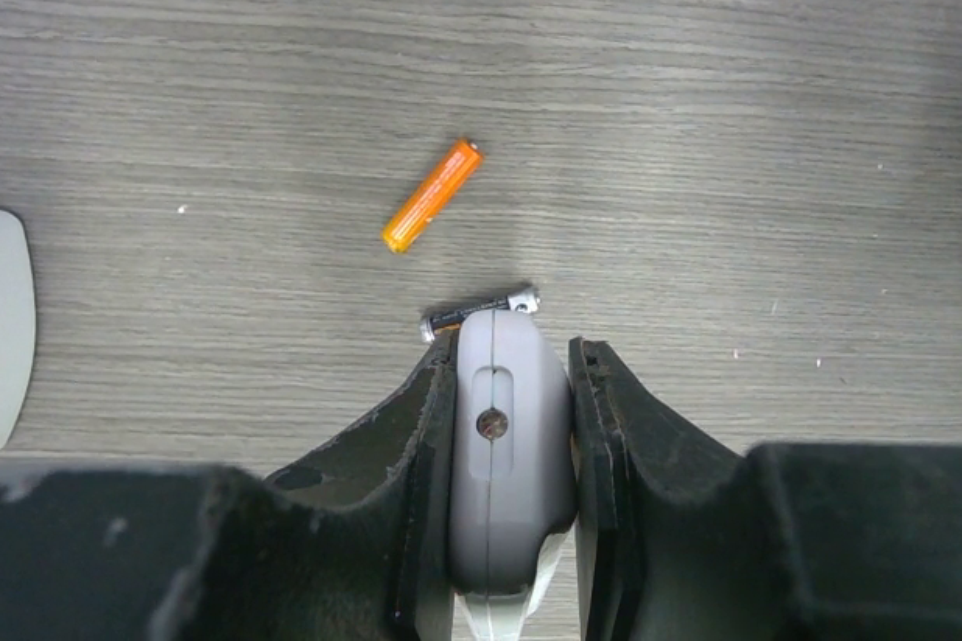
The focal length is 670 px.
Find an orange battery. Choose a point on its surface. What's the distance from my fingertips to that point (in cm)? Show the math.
Where the fingertips would meet: at (527, 352), depth ≈ 14.9 cm
Orange battery: at (447, 178), depth ≈ 21.6 cm
Forward = object depth - fingertip depth = 21.6 - 14.9 = 6.7 cm
Right of the fingertips ≈ -2.7 cm
Down from the fingertips ≈ -4.8 cm
Straight-line distance = sqrt(forward^2 + right^2 + down^2) = sqrt(6.7^2 + (-2.7)^2 + (-4.8)^2) = 8.7 cm
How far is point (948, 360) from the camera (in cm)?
26.9
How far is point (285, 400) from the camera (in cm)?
24.8
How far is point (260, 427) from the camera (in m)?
0.25
